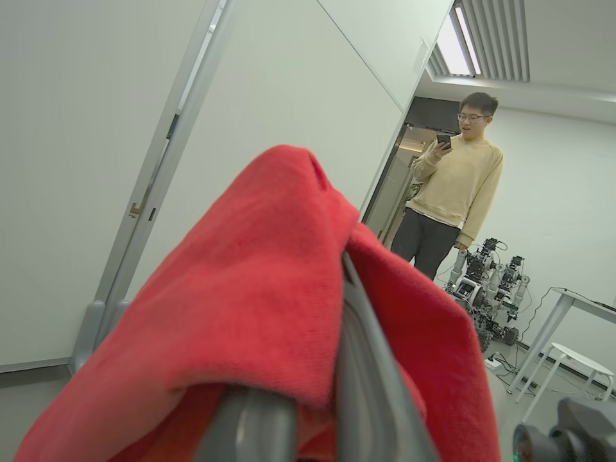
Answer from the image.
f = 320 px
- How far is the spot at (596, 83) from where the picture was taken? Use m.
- 3.36 m
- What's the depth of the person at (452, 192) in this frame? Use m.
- 1.83 m
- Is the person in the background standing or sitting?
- Standing
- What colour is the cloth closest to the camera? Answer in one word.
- Red
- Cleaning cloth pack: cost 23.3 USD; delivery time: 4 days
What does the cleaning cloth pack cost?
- 23.3 USD
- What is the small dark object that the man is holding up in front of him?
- It is a mobile phone.
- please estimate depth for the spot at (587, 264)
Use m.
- 3.60 m
